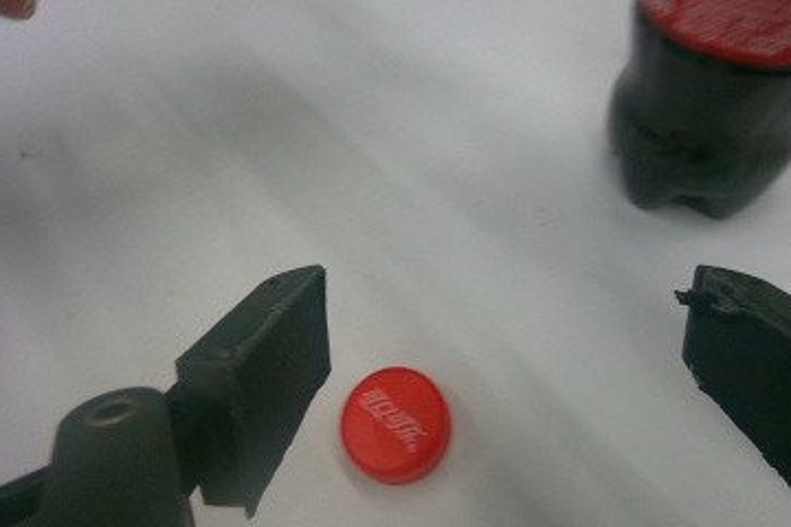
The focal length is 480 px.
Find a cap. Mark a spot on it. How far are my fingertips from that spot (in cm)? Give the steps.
Where the fingertips would meet: at (500, 290), depth ≈ 11.2 cm
Cap: at (396, 424), depth ≈ 12.7 cm
Ahead = object depth − fingertip depth = 12.7 − 11.2 = 1.5 cm
Right of the fingertips ≈ -2.6 cm
Down from the fingertips ≈ 3.7 cm
Distance = √(ahead² + right² + down²) = √(1.5² + (-2.6)² + 3.7²) = 4.8 cm
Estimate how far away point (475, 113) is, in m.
0.205
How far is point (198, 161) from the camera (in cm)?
20.3
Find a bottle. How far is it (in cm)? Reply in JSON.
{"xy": [710, 121], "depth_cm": 13.0}
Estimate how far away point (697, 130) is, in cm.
13.4
